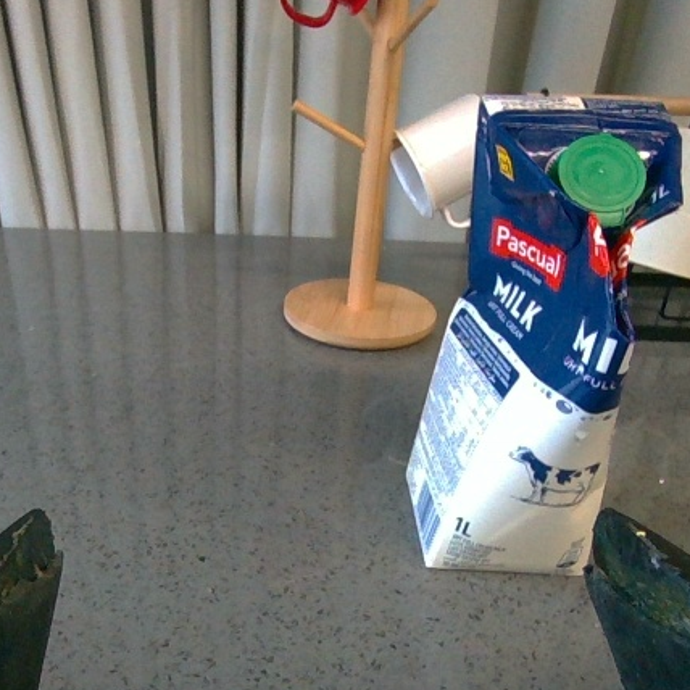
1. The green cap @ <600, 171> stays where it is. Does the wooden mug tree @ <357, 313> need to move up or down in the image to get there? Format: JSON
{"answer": "up"}
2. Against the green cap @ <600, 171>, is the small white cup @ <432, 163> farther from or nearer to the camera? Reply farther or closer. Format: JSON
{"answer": "farther"}
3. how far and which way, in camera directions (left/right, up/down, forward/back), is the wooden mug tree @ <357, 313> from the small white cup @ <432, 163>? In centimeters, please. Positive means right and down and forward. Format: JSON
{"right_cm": -4.2, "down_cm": 9.8, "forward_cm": 7.4}
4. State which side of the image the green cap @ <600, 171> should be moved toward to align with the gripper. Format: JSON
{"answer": "left"}
